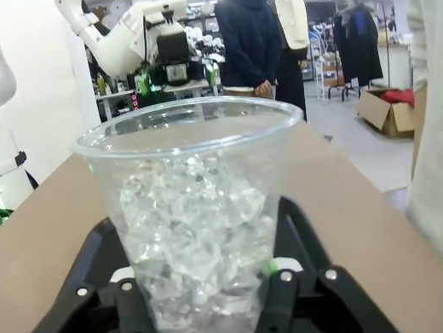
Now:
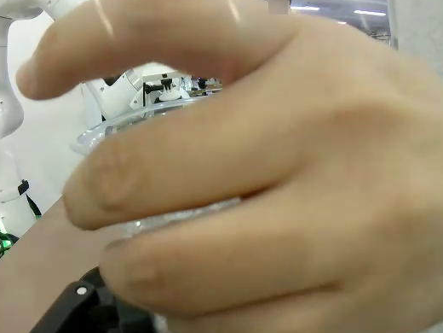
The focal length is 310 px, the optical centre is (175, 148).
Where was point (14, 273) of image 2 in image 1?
[15, 237]
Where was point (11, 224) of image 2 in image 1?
[10, 198]
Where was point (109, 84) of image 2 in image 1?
[105, 35]
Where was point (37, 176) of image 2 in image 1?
[34, 163]
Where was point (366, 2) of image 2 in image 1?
out of view
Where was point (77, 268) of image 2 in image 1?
[87, 221]
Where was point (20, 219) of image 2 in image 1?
[19, 194]
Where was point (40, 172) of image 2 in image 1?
[37, 158]
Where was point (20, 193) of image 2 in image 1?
[18, 164]
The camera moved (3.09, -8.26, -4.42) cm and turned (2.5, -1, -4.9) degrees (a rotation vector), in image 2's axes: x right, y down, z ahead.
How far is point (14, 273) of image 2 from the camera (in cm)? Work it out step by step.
In image 1: (15, 237)
Lens distortion: too large to triangulate
Estimated depth: about 44.6 cm
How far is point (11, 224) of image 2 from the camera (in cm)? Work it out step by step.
In image 1: (10, 198)
Lens distortion: too large to triangulate
Estimated depth: about 74.0 cm
